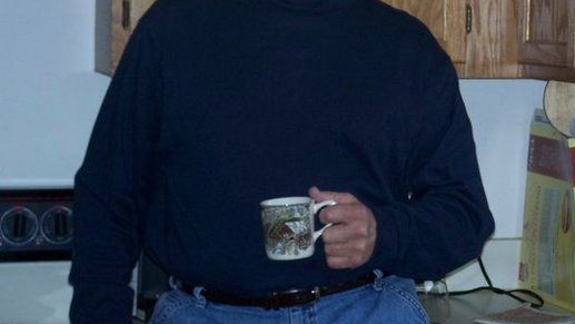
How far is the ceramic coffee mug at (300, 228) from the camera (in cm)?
312.0
